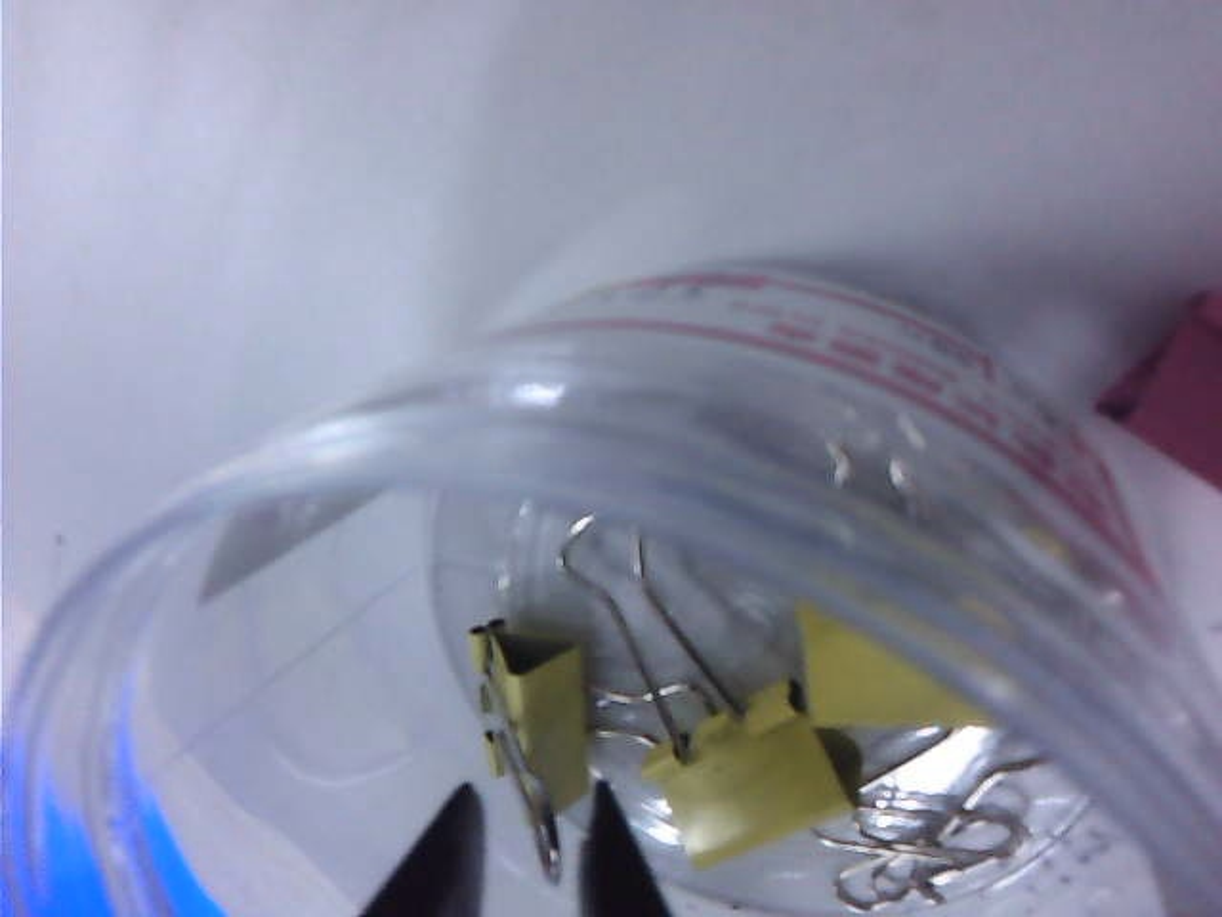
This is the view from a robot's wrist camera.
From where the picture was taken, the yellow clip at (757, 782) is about 11.7 centimeters away.
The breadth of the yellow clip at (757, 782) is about 2.4 centimeters.
